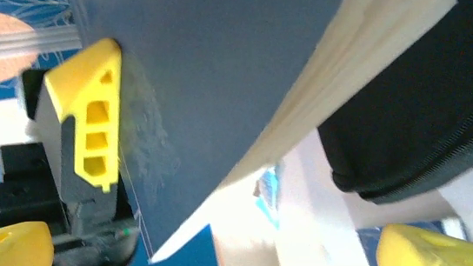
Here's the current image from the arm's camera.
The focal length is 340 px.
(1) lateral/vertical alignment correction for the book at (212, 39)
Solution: left by 1 millimeter, up by 51 millimeters
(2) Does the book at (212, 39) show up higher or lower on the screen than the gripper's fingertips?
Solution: higher
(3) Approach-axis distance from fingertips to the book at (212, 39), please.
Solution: ~17 millimeters
